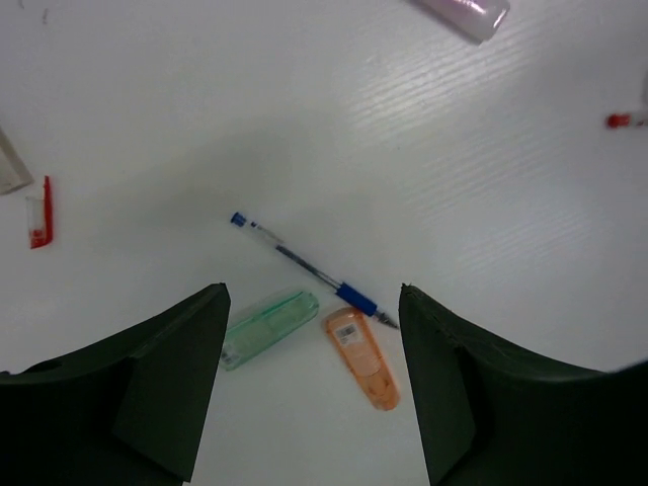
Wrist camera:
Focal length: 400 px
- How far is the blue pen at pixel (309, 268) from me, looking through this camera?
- approx. 26.6 cm
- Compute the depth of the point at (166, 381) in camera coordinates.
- approx. 9.5 cm
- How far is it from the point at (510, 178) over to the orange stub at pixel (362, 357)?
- approx. 15.3 cm
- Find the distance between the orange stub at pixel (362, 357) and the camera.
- approx. 27.4 cm
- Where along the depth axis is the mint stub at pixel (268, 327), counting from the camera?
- approx. 27.1 cm
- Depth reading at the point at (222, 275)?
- approx. 27.1 cm
